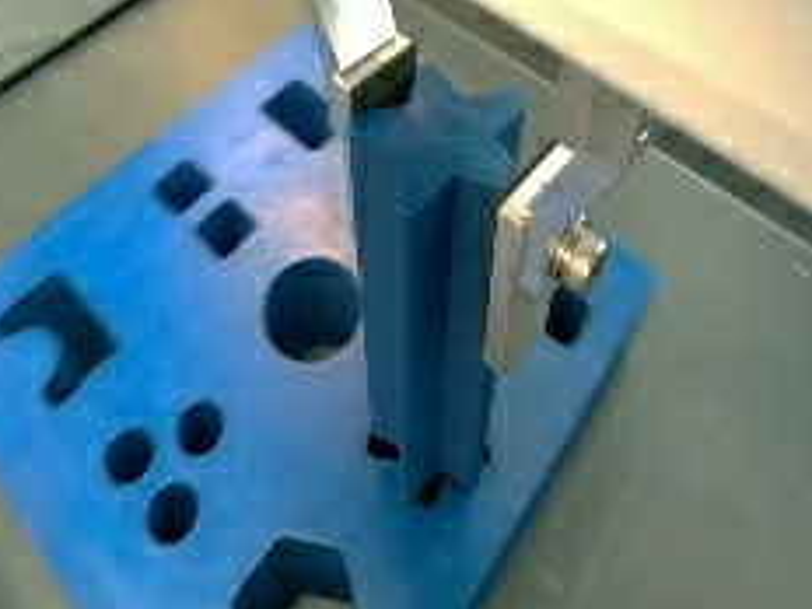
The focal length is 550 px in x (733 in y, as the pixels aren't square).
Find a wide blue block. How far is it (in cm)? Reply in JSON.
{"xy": [173, 393], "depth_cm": 21.6}
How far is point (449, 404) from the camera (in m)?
0.16
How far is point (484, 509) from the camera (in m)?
0.20
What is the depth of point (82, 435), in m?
0.21
